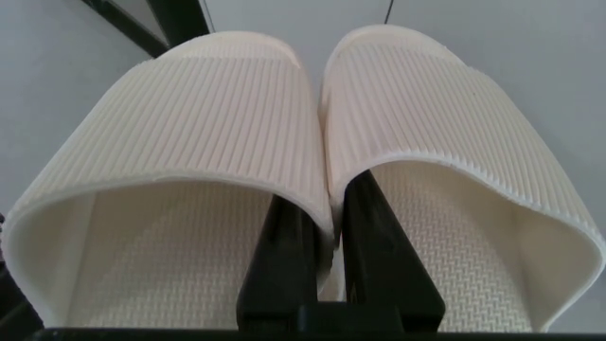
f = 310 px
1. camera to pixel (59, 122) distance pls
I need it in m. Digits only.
0.805
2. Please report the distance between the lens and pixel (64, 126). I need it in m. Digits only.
0.798
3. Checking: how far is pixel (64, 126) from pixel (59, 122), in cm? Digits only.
2.3
